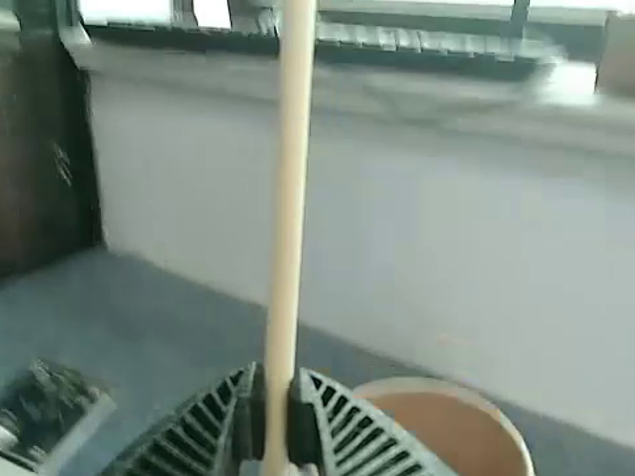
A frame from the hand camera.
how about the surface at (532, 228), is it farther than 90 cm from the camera No
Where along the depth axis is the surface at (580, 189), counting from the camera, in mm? 430 mm, roughly.
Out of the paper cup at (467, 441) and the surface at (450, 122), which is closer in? The paper cup at (467, 441) is the nearer one.
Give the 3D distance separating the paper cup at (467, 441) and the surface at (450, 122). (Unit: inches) Close to 11.3 in.
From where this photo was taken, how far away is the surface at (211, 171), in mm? About 643 mm.
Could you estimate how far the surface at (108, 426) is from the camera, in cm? 46.3 cm from the camera.
